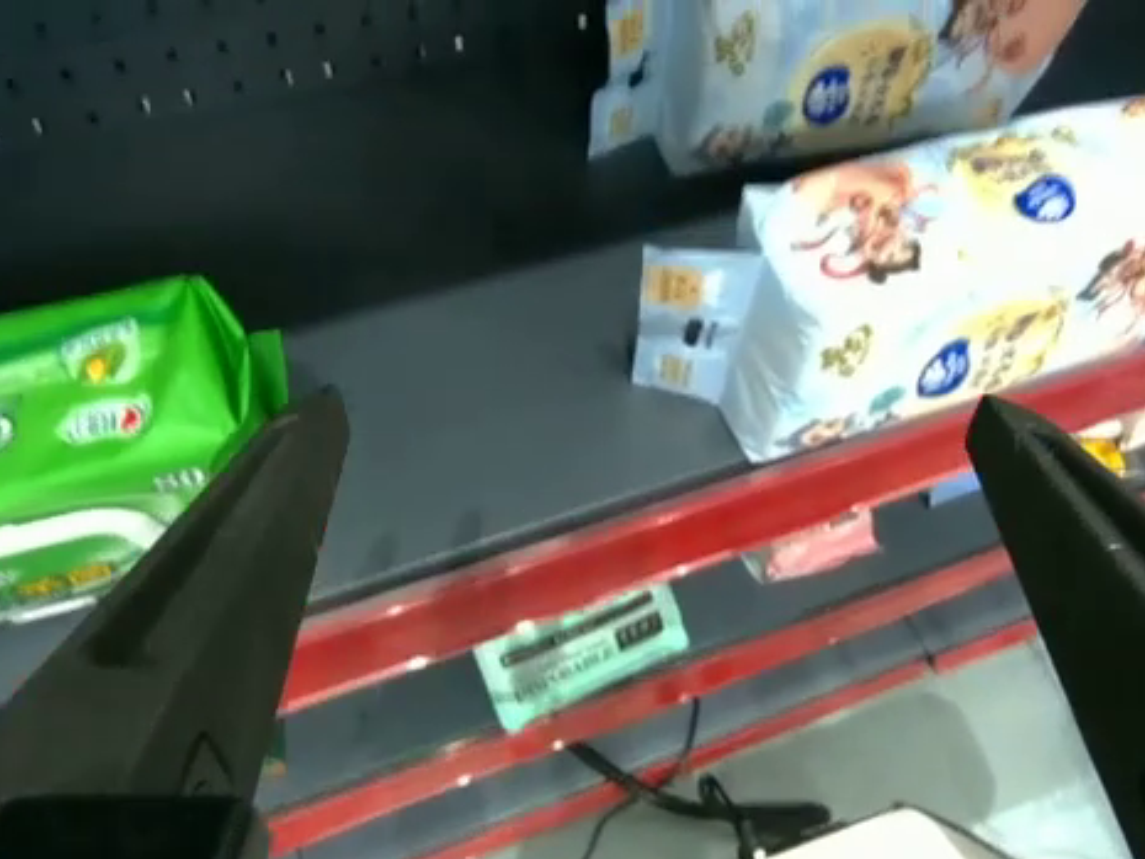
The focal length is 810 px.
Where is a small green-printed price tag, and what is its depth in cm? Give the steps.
Location: (567, 655)
Edges: (491, 691), (676, 604)
Span in the image = √((676 − 491)² + (691 − 604)²) = 204 px
True span ≈ 17.7 cm
Distance from the camera = focal length × true span ÷ span in the image = 810 × 17.7 ÷ 204 = 70.3 cm
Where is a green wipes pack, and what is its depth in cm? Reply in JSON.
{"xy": [25, 431], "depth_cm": 24.5}
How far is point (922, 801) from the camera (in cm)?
119.1
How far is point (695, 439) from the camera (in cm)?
36.9
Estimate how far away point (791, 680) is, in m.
1.138
